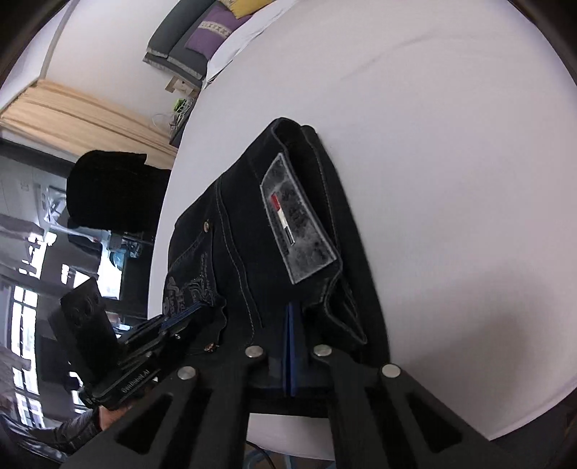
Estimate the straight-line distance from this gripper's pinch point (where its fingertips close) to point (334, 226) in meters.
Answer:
0.06

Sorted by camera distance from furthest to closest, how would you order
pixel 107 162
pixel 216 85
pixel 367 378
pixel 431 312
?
pixel 107 162, pixel 216 85, pixel 431 312, pixel 367 378

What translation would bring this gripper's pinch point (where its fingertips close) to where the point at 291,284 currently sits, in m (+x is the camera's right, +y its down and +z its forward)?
(0.000, -0.014, 0.011)

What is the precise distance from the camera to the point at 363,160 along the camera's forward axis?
0.14 m

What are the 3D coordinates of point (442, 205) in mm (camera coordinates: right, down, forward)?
(81, -23, 95)

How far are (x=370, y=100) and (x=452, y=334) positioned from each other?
0.18 metres

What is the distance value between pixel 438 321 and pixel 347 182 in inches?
4.14

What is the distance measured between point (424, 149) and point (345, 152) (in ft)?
0.20

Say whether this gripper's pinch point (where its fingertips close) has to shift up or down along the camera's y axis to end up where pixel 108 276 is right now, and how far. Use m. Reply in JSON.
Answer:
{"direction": "down", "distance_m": 0.259}

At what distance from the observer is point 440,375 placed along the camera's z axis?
75 millimetres

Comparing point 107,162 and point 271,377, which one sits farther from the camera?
point 107,162

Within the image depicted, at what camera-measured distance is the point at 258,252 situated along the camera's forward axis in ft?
0.54

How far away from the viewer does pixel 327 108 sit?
0.595ft

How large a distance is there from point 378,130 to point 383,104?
3.1cm

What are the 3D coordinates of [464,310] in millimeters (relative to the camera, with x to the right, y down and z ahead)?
(82, 29, 76)

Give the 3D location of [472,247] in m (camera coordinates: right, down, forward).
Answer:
(0.089, 0.000, 0.079)

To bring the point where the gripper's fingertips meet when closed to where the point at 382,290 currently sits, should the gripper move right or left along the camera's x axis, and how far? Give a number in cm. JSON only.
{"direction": "right", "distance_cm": 4.9}

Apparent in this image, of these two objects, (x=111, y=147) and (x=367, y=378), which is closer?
(x=367, y=378)

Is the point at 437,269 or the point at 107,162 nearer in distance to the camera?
the point at 437,269

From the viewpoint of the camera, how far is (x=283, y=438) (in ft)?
0.38

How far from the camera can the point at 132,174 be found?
1.10 meters

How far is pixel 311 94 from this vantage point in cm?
20.6

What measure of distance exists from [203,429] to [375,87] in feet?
0.79

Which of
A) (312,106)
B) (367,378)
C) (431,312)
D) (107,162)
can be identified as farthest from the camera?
(107,162)

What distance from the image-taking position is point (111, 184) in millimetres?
1004

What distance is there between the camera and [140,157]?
1.14 m

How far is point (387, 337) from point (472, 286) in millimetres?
51
